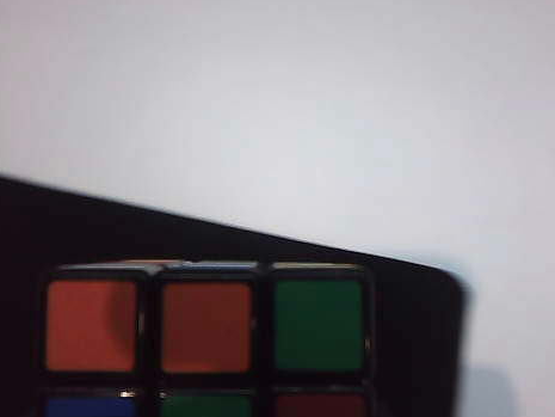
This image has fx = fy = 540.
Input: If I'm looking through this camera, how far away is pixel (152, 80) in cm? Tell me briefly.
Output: About 37.9 centimetres from the camera.
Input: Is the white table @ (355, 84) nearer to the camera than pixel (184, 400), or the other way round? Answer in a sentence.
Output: Pretty sure it's pixel (184, 400).
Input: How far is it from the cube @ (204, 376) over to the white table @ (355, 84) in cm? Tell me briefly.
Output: Approximately 29.4 centimetres.
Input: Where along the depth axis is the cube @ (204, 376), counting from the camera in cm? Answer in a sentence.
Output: The cube @ (204, 376) sits about 9.3 centimetres away.
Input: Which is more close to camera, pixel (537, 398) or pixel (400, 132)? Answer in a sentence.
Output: The nearer one is pixel (537, 398).
